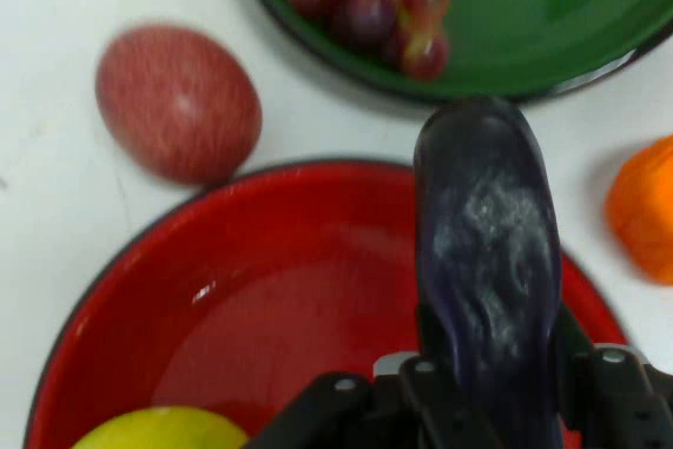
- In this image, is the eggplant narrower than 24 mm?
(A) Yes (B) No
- B
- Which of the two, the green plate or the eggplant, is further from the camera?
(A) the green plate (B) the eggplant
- A
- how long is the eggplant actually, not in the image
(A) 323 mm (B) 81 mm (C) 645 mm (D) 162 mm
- B
